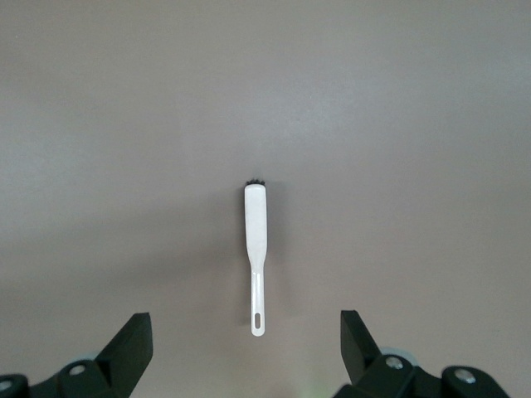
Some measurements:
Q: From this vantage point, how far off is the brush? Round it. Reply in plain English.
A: Around 0.60 metres.
